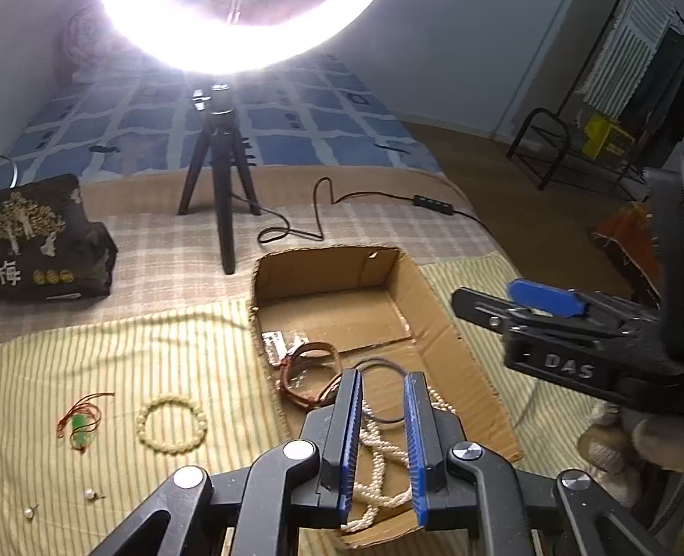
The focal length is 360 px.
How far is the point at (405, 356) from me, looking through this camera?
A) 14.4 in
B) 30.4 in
A
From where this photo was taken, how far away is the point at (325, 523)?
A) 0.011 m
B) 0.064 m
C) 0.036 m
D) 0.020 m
B
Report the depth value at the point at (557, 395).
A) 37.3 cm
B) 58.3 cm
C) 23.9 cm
A
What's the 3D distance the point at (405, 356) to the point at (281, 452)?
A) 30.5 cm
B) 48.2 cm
A
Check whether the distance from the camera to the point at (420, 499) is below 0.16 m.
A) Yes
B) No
A
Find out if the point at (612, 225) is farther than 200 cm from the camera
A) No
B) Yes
A
